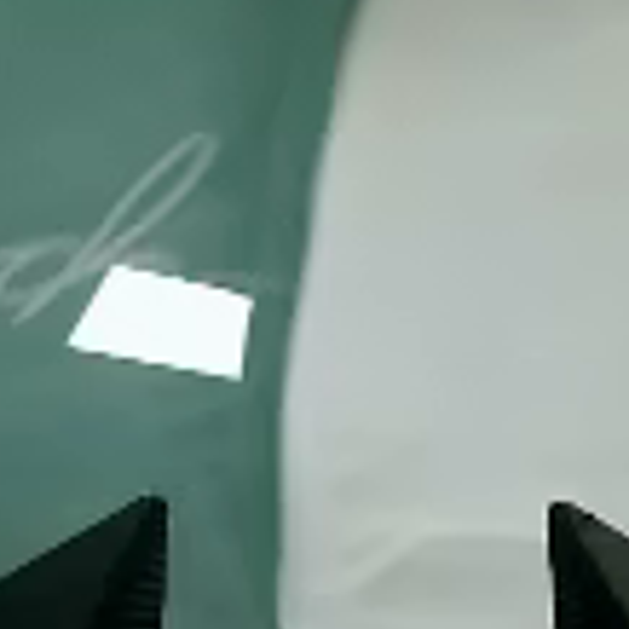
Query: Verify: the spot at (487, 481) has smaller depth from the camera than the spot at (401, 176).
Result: Nope
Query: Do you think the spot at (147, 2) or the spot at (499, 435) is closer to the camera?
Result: The spot at (147, 2)
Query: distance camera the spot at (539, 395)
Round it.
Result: 29 cm
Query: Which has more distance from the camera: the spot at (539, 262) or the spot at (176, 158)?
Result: The spot at (539, 262)
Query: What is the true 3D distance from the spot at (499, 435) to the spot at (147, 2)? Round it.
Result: 13 cm
